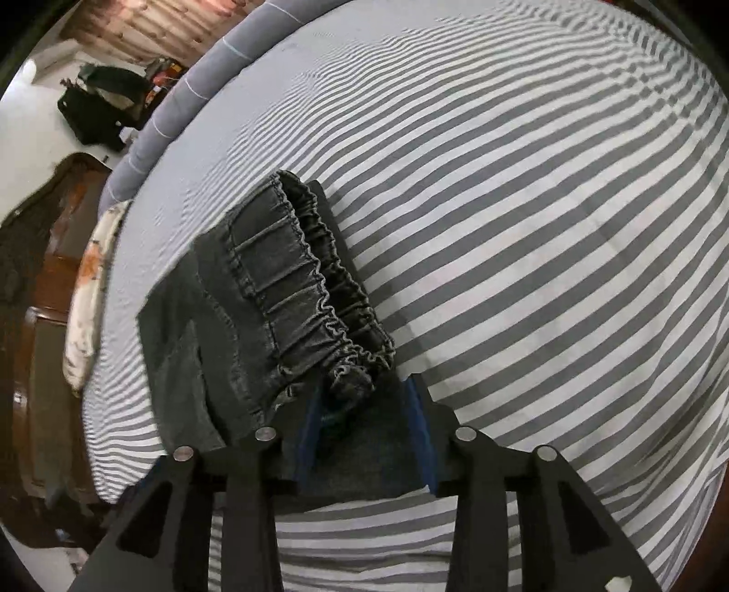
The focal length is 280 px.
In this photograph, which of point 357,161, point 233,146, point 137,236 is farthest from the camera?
point 137,236

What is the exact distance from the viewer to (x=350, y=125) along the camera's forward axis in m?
0.209

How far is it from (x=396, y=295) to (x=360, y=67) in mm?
293

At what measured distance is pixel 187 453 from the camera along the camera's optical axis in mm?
62

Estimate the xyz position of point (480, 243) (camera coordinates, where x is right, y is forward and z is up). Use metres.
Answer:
(0.062, 0.136, 0.034)

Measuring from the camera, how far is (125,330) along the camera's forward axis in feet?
1.237

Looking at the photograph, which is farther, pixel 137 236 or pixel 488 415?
pixel 137 236

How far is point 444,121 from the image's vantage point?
0.165 metres

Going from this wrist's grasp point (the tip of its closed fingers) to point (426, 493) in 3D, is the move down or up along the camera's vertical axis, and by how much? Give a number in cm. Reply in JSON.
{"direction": "down", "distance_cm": 7.1}

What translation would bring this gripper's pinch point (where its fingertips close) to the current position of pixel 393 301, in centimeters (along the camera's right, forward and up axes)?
(1.6, 2.3, 4.0)

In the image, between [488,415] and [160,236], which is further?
[160,236]

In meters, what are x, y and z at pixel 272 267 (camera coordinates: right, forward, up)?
(-0.045, 0.135, 0.021)

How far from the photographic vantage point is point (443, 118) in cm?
16.6

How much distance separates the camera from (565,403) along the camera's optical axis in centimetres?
10.2

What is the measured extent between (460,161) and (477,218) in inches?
1.76

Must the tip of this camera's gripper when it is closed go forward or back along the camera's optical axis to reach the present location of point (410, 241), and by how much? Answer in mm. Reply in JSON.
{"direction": "forward", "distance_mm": 27}

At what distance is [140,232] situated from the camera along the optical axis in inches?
19.19

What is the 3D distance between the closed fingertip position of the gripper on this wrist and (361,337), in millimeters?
23

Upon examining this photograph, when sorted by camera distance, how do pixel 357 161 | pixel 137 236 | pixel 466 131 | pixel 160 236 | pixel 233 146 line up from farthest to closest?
pixel 137 236
pixel 160 236
pixel 233 146
pixel 357 161
pixel 466 131

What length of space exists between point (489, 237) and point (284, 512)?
23.3 centimetres

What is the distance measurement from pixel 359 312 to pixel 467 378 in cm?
6.2

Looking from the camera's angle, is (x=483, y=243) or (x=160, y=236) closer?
(x=483, y=243)

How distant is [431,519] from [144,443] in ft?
1.211

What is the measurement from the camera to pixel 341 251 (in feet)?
0.542

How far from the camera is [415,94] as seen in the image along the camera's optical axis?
0.185 meters

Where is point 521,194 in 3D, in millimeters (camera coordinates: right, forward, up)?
(89, 130, 64)

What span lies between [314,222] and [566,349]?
0.144m
